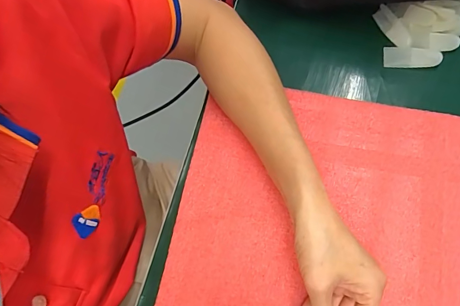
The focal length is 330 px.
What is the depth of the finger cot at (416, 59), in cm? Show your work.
Edge pixels: (383, 57), (443, 57)
Physical size ~ 6.4 cm
Size in pixels = 443 - 383 = 60 px
Depth = focal length * physical size / size in pixels = 330 * 6.4 / 60 = 35.2 cm
